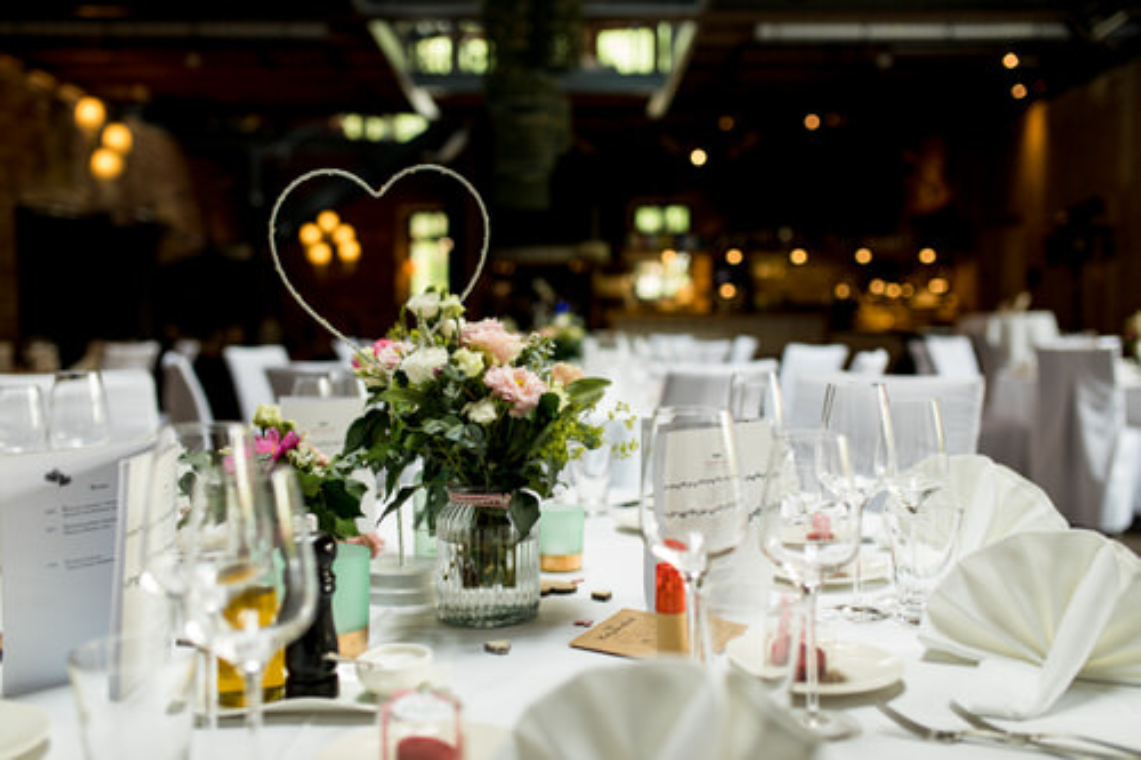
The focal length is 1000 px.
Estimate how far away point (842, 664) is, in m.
1.018
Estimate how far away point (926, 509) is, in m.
1.252
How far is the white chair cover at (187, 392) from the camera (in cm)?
423.8
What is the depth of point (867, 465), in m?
1.322
